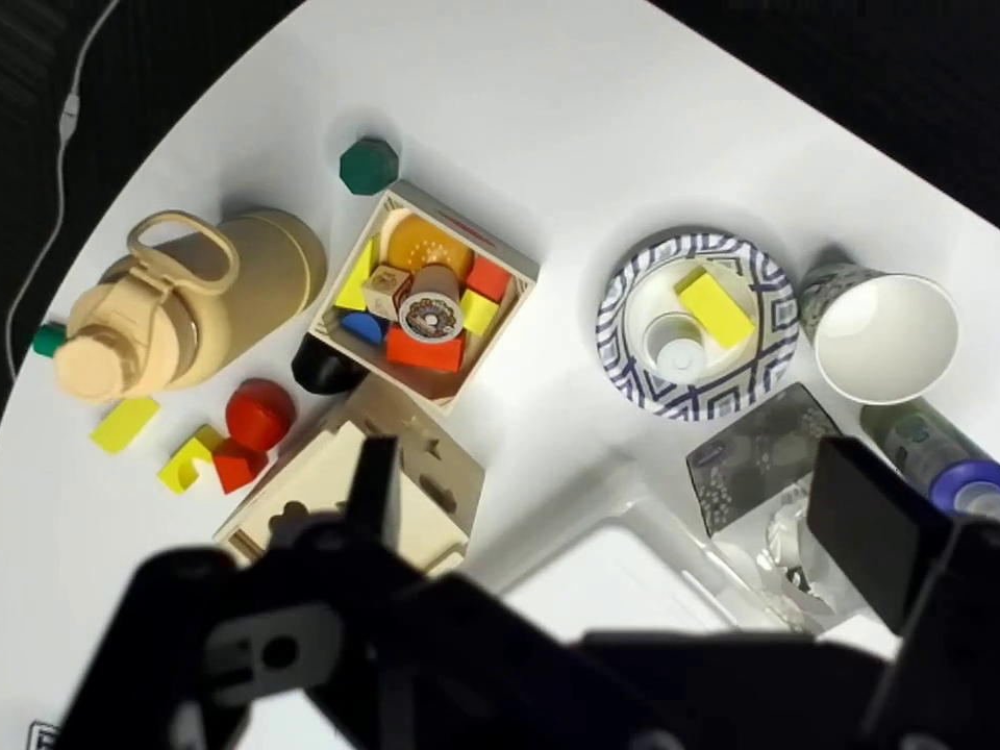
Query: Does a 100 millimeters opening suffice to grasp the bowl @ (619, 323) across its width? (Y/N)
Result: N.
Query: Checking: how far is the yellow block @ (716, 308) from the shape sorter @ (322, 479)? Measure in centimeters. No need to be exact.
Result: 32 centimeters.
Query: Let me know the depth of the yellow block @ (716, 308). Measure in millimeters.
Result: 580 millimeters.
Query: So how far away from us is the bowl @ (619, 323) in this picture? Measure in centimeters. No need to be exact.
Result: 61 centimeters.
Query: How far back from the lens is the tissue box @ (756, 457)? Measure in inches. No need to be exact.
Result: 23 inches.
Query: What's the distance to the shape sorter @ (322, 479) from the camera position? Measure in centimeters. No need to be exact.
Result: 54 centimeters.
